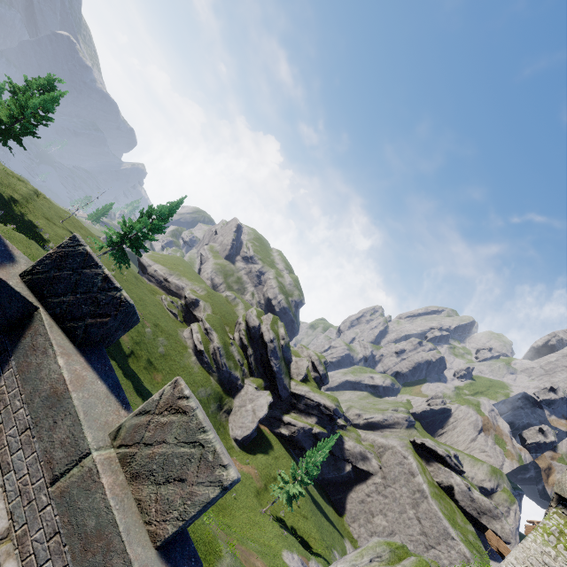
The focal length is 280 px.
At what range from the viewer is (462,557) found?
40.3 metres

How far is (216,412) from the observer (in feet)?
152

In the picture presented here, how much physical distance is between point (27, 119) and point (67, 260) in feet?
133

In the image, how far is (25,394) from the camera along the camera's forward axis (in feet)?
11.4

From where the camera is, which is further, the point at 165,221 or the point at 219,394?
the point at 219,394

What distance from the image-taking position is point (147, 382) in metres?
35.0

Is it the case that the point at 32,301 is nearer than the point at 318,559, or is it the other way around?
the point at 32,301

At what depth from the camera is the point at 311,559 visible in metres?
32.4

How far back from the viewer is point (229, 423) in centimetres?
4819

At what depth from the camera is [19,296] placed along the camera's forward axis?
3801 mm

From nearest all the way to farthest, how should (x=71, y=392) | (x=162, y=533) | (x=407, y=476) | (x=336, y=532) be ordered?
(x=162, y=533) < (x=71, y=392) < (x=336, y=532) < (x=407, y=476)

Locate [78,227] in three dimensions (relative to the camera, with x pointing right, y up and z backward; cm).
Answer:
(-3391, 930, -4688)

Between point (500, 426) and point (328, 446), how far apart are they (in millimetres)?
62287

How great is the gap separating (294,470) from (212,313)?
34.1m

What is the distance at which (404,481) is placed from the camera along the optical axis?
52375mm

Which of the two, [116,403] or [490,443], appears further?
[490,443]

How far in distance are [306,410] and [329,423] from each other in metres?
5.18

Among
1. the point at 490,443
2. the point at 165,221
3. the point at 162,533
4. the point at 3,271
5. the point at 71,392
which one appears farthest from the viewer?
the point at 490,443

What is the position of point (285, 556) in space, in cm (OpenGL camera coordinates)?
(22, -2704, -2805)

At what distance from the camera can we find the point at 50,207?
1703 inches

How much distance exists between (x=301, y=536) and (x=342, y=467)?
861 inches

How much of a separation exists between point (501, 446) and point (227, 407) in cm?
7250

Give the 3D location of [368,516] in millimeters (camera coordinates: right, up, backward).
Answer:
(15500, -42605, -51938)
